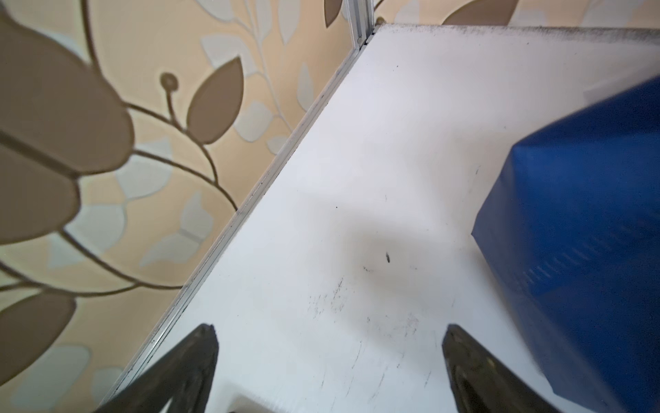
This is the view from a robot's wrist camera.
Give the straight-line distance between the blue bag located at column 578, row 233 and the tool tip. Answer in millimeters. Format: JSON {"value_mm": 111}
